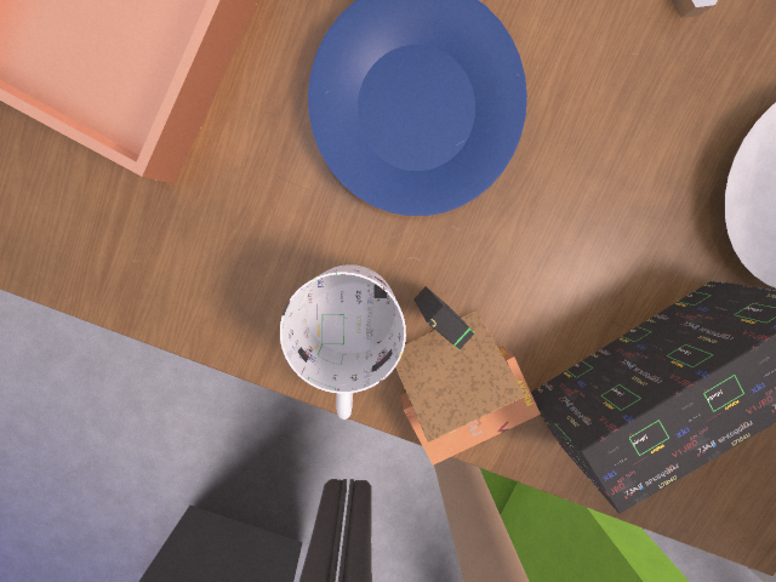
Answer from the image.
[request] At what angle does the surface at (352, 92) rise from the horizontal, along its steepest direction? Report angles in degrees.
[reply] 26
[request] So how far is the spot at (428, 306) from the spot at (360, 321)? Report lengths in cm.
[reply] 7
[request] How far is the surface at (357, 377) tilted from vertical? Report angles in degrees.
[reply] 2
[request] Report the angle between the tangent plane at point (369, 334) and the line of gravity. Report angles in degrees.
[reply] 90
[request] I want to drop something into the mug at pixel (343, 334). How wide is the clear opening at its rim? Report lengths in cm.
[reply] 8
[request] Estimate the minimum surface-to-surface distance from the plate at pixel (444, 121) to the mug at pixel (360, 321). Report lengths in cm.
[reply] 5
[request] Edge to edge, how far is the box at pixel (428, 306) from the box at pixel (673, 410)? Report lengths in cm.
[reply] 11
